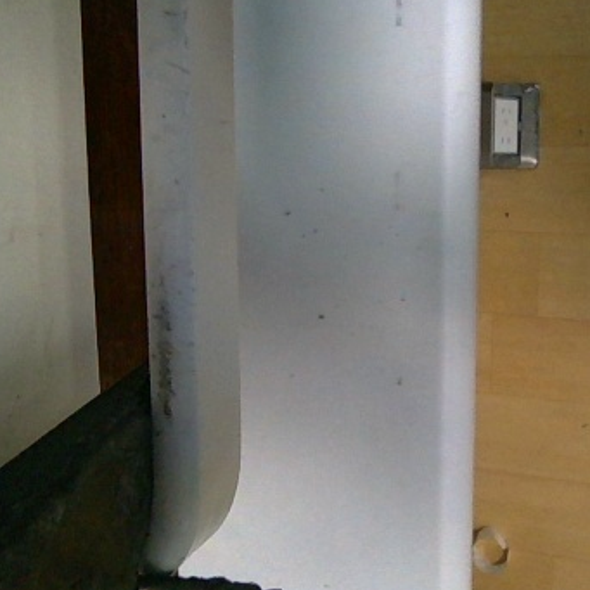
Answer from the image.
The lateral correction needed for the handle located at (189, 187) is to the left.
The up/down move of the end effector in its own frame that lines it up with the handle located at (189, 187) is 0.034 metres up.
